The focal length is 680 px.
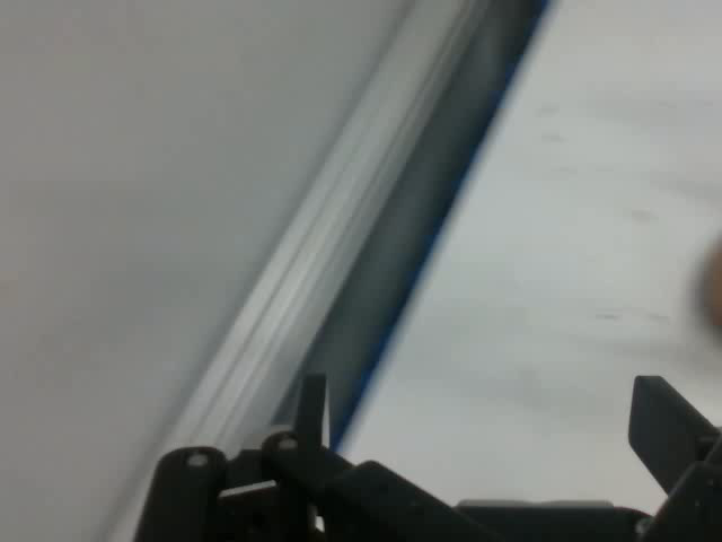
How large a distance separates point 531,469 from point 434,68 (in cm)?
39.9

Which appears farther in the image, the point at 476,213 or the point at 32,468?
the point at 476,213

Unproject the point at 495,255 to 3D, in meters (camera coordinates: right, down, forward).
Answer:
(0.114, -0.012, 0.582)

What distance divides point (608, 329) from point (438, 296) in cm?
13.7

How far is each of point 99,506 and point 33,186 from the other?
25.2cm

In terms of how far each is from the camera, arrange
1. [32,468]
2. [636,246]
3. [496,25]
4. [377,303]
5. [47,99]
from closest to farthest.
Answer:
[47,99] → [32,468] → [636,246] → [377,303] → [496,25]

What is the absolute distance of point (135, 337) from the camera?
0.503 meters

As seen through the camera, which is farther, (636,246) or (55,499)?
(636,246)

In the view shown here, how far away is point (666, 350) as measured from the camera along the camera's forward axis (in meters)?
0.498

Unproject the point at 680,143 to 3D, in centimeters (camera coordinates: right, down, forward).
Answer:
(27.1, -10.7, 58.5)

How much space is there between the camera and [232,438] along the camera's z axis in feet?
1.797

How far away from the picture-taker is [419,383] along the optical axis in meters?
0.543

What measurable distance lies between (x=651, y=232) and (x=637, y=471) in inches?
7.62

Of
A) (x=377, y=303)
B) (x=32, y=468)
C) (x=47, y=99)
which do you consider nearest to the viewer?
(x=47, y=99)

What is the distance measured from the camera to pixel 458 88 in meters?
0.701

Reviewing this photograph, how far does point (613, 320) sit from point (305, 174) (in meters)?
0.290

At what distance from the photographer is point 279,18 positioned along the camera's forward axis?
542 millimetres

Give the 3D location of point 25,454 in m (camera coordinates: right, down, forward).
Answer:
(-0.220, 0.121, 0.451)

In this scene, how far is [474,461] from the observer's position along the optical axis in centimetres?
49.8

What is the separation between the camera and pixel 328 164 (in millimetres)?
636

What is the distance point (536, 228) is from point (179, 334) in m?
0.308

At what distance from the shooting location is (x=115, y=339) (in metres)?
0.487

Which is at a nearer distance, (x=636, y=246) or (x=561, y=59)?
(x=636, y=246)
